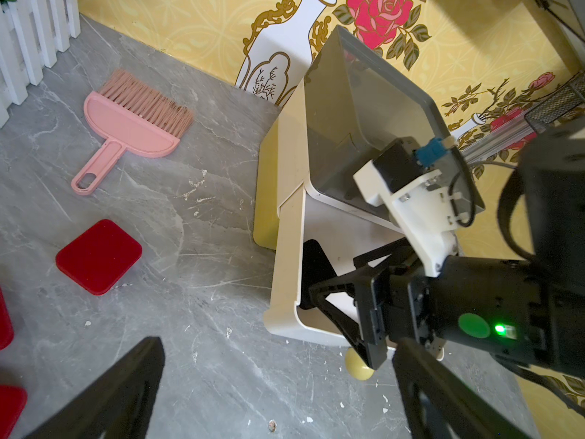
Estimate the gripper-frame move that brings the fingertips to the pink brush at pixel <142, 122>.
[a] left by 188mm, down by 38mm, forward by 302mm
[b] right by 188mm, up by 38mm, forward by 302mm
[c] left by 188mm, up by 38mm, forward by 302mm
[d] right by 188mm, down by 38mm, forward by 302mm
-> c
